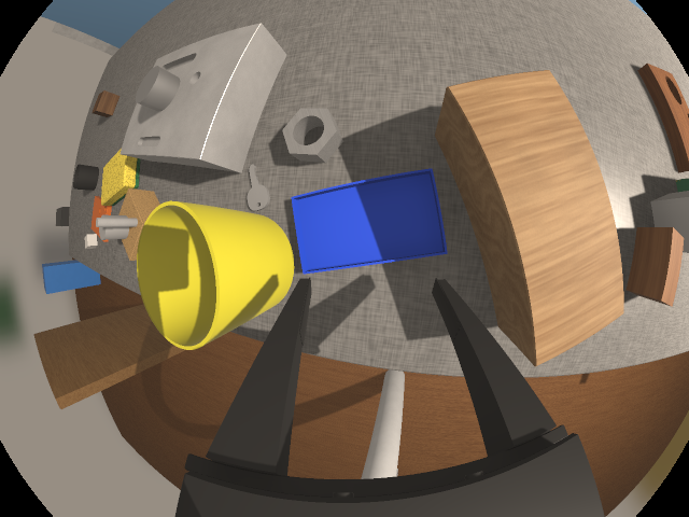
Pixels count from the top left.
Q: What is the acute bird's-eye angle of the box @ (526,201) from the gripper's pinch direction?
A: 69 degrees
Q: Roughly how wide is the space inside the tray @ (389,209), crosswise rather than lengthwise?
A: 5.6 cm
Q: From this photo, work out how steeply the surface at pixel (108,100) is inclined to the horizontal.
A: 89 degrees
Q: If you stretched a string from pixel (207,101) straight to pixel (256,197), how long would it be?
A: 9.5 cm
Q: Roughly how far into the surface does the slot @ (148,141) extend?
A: 0.6 cm
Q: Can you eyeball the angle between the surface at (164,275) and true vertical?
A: 1 degree
